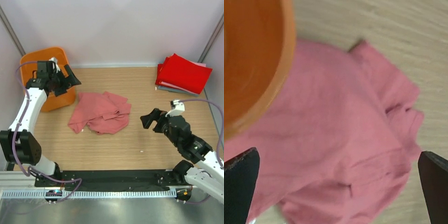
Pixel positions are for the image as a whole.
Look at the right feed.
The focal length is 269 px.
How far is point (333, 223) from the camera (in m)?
0.37
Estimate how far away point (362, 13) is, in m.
0.39
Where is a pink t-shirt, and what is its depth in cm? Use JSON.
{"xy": [333, 153], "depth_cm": 33.4}
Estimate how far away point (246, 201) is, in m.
0.13
